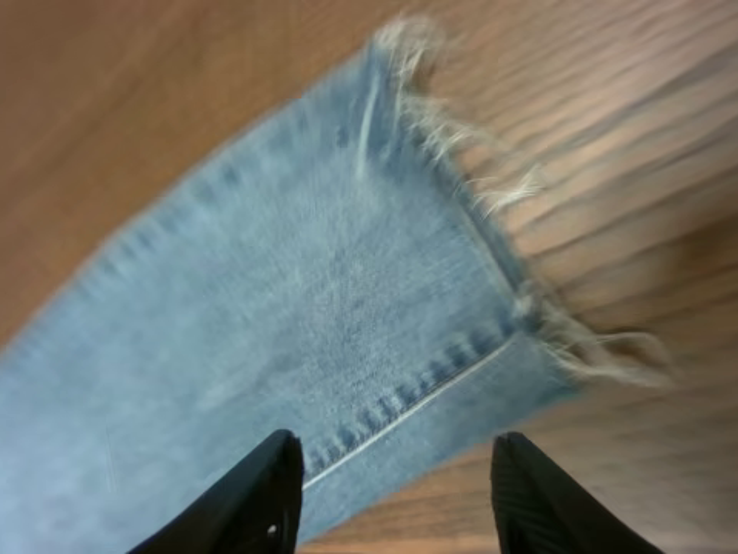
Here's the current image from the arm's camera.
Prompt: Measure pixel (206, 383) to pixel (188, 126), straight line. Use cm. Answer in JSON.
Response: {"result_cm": 10.8}

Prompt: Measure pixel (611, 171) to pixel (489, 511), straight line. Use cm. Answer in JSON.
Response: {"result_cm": 11.6}

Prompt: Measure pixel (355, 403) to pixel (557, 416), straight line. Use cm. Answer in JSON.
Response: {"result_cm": 7.2}

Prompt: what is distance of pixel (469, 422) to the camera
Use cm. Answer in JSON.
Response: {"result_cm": 16.4}

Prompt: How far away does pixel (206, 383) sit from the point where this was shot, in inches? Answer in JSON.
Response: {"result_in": 8.7}

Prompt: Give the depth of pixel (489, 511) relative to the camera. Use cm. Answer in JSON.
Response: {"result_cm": 16.6}

